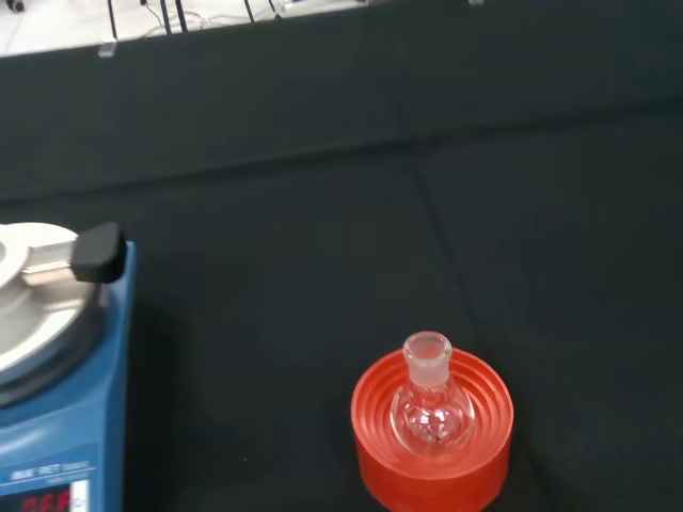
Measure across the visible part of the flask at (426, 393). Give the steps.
Actual span ~ 4.2 cm
Edges: (400, 388), (471, 403)
Apparent span = sqrt((471 - 400)**2 + (403 - 388)**2) = 73 px
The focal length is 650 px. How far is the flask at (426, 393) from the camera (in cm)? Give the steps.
Depth = focal length * actual span / apparent span = 650 * 4.2 / 73 = 37.4 cm
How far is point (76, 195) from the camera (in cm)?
64.0
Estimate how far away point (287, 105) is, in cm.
73.0
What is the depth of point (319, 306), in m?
0.511
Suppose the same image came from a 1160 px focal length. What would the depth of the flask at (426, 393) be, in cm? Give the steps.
Depth = focal length * actual span / apparent span = 1160 * 4.2 / 73 = 66.7 cm
